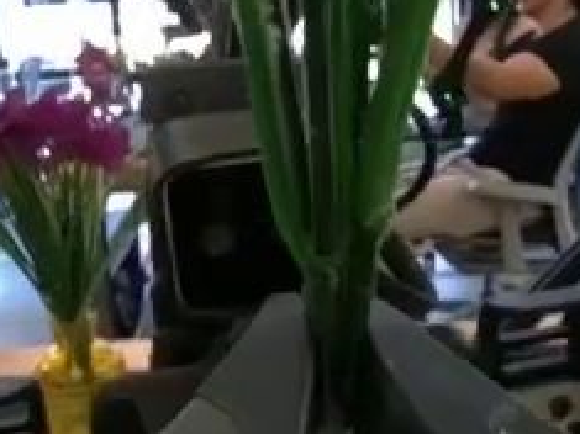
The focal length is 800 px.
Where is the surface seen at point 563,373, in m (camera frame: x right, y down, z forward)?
(0.074, 0.042, 0.219)

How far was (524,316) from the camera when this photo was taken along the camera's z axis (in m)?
0.221

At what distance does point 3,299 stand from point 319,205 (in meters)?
3.680

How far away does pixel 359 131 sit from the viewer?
87 millimetres

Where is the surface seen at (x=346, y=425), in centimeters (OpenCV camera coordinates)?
(0.7, 2.5, 9.7)

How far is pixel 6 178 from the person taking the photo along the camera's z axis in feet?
1.622

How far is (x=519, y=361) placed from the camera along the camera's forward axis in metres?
0.215

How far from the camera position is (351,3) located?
0.263 ft

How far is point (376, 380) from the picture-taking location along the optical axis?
8.5cm

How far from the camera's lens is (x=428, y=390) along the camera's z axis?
0.078m

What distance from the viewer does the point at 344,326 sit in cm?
9.4

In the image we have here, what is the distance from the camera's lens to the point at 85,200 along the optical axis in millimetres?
518

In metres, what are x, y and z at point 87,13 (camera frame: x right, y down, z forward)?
(-1.081, -1.084, 4.188)

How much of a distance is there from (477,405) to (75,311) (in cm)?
49.1
